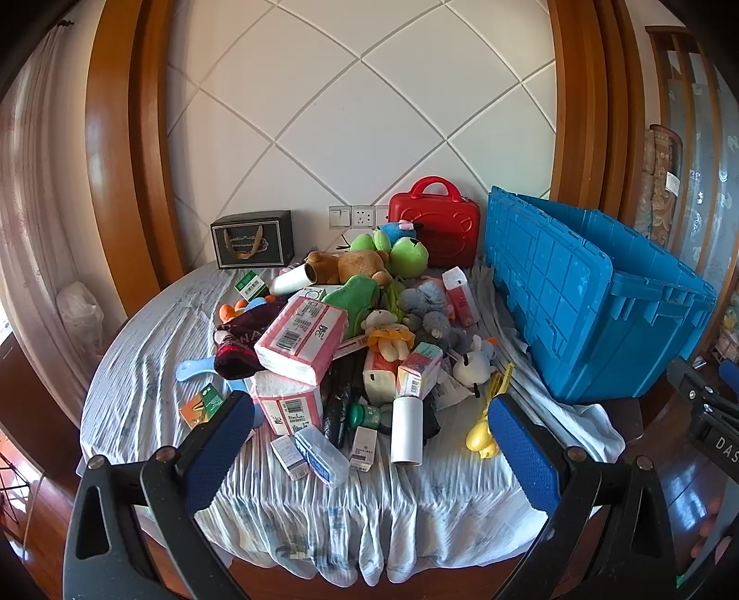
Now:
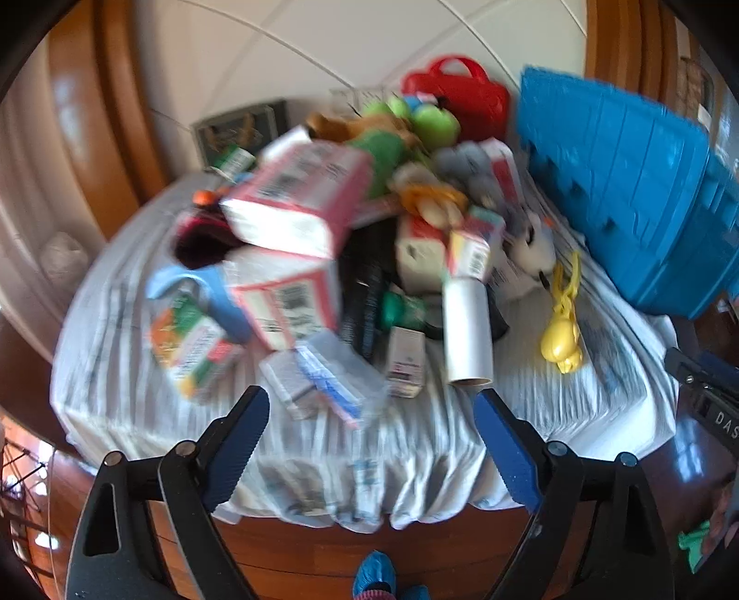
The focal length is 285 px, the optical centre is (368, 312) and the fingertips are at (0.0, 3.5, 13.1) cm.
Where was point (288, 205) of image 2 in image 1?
[291, 355]
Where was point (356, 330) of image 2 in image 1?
[332, 427]
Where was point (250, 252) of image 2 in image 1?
[266, 374]
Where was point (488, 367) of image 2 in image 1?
[418, 454]
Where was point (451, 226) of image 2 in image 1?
[400, 361]
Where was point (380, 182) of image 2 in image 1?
[355, 325]
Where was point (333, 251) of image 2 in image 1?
[317, 382]
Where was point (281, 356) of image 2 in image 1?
[283, 439]
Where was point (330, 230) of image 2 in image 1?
[316, 372]
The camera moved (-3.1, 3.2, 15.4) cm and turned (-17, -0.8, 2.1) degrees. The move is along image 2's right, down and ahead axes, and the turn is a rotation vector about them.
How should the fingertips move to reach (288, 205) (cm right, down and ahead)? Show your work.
In image 1: (291, 355)
Lens distortion: too large to triangulate
Depth ≈ 19.0 cm
Right of the camera ≈ -5.8 cm
Down from the camera ≈ -7.7 cm
Offset = (right, down, depth) - fingertips = (-5.8, -7.7, 19.0) - (0.0, 3.5, 13.1) = (-5.8, -11.2, 5.9) cm
Would closing now pinch that exact spot? no
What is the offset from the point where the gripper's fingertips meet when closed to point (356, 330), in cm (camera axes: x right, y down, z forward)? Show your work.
In image 1: (332, 427)
Lens distortion: too large to triangulate
Depth ≈ 27.5 cm
Right of the camera = (x - centre x) · depth / focal length = (356 - 368) · 27.5 / 285 = -1.2 cm
Down from the camera = (y - centre y) · depth / focal length = (330 - 312) · 27.5 / 285 = 1.7 cm
Offset = (right, down, depth) - fingertips = (-1.2, 1.7, 27.5) - (0.0, 3.5, 13.1) = (-1.2, -1.8, 14.4) cm
Would closing now pinch that exact spot? no
